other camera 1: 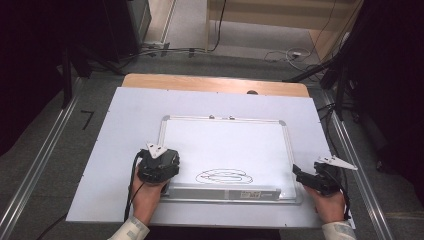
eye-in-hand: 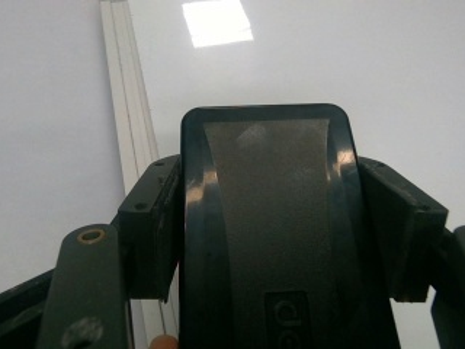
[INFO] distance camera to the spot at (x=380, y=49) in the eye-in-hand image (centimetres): 19.6
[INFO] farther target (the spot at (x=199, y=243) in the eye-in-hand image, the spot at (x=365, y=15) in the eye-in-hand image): spot at (x=365, y=15) in the eye-in-hand image
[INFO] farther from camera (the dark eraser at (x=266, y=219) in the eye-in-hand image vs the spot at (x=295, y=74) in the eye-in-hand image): spot at (x=295, y=74) in the eye-in-hand image
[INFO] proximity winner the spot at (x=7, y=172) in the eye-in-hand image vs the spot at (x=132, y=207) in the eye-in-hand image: spot at (x=132, y=207) in the eye-in-hand image
